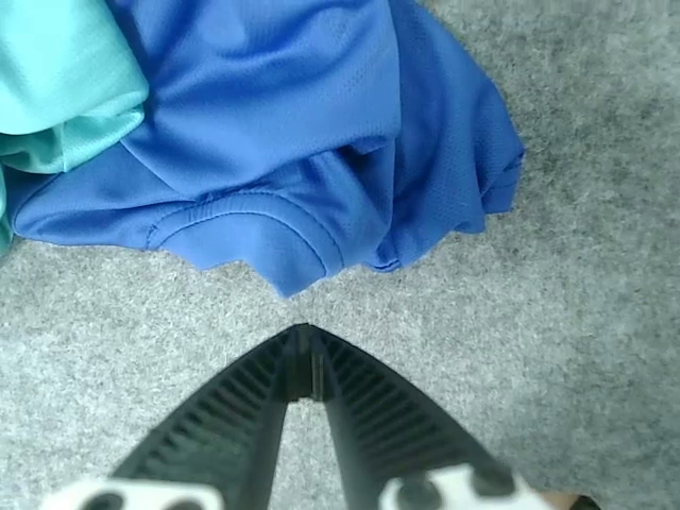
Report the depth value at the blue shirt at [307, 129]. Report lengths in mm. 147 millimeters
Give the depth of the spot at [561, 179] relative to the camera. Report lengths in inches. 7.2 inches
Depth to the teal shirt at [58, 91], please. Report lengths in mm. 143 millimeters
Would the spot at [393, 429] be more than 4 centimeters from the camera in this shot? Yes
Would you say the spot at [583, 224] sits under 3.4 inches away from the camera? No
